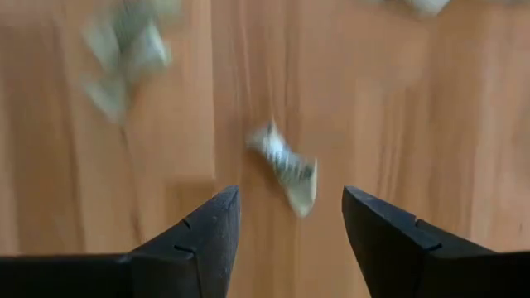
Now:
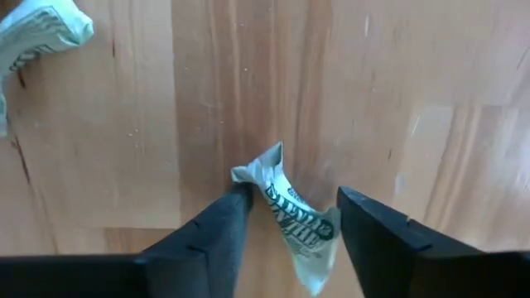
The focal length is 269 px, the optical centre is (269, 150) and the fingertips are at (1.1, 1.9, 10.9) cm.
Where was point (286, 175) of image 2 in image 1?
[281, 138]
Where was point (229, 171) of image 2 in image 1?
[245, 137]
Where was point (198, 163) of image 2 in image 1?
[227, 134]
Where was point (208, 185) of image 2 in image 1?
[231, 148]
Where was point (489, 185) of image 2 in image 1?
[417, 167]
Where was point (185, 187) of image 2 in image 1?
[218, 150]
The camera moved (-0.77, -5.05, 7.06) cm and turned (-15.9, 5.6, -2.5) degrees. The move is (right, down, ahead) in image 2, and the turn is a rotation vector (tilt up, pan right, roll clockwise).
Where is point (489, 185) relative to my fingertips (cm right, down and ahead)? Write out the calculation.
Same point in image 1: (417, 167)
Lens distortion: small
Corrected for the turn = (417, 167) rotated by (15.9, -5.6, 2.5) degrees = (387, 98)
Shift in x = 387 - 489 = -102 px
Pixels from centre = 387 - 269 = 118 px
Depth = (focal length * move right - pixels from centre * move ahead) / shift = (269 * (-0.77) - 118 * 7.06) / (-102) = (-207.13 - 833.08) / (-102) = -1040.21 / (-102) = 10.2 cm
Right of the camera ≈ 8.5 cm
Down from the camera ≈ 1.4 cm
Offset = (right, down, depth) - fingertips = (8.5, 1.4, 10.2) - (1.1, 1.9, 10.9) = (7.4, -0.5, -0.7) cm
Would the fingertips close on that exact spot? no
